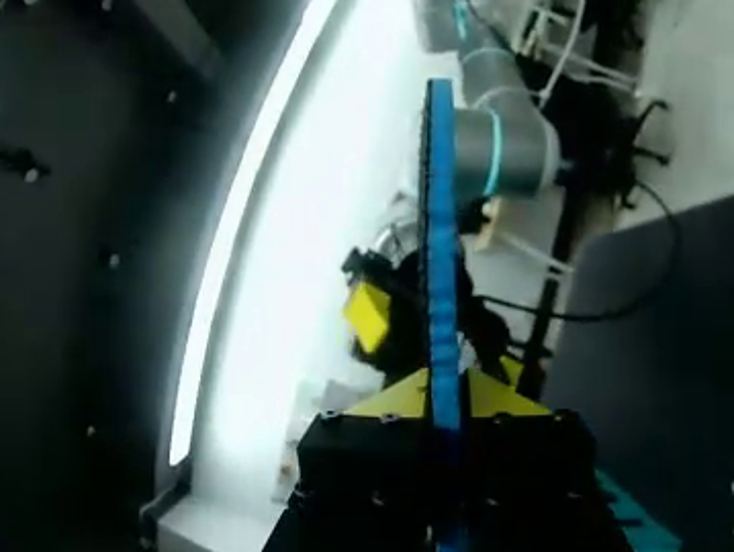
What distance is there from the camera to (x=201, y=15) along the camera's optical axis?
9.098 ft

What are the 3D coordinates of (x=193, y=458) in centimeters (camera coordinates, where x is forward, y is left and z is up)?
(351.6, 164.6, -170.7)

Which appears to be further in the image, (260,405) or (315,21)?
(260,405)

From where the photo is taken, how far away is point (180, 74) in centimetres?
275.8

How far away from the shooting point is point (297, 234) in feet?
10.958

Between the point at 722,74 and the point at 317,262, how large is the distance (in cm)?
290.4

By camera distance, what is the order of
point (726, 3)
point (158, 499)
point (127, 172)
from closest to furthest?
point (726, 3), point (127, 172), point (158, 499)

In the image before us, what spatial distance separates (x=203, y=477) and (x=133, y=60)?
11.234 ft

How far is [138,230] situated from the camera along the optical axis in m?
3.130

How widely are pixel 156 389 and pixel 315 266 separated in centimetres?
173.5

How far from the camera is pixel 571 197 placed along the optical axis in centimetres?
304.0

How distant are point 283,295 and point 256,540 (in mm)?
2150

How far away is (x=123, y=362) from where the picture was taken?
3217 millimetres

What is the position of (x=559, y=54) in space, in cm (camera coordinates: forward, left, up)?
(257.5, -134.8, 158.2)

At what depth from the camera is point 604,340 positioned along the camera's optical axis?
0.648 meters

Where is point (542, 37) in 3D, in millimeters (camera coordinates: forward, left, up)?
(2558, -1220, 1696)

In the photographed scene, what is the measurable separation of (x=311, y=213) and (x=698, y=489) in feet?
10.467

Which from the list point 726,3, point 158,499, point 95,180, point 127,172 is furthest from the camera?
point 158,499

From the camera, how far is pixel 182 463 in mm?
3433

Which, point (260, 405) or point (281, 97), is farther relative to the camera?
point (260, 405)

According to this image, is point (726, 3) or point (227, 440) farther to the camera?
point (227, 440)

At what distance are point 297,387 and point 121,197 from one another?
1956mm

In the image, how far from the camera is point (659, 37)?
1.953 m
